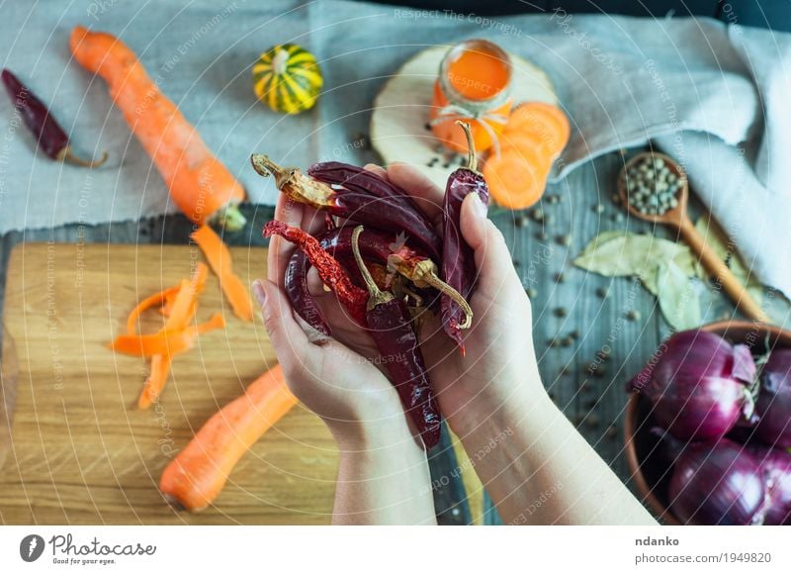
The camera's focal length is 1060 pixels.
Q: Check the length of the orange carrot @ [162, 133]. No need to be exact.
A: 19 centimeters
Q: What's your best estimate of how long the glass jar @ [472, 95] is? No need to be exact.
A: 9 centimeters
Q: What's the distance to the orange carrot @ [162, 133] from the camera position? No need to be exact.
A: 80 centimeters
Q: The orange carrot @ [162, 133] less wide than 2 centimeters?
A: no
Q: Can you tell whether the glass jar @ [472, 95] is broader than 9 centimeters?
A: no
Q: Before I do anything, I need to know how wide the red onion @ [698, 385] is. No need to be exact.
A: 8 centimeters
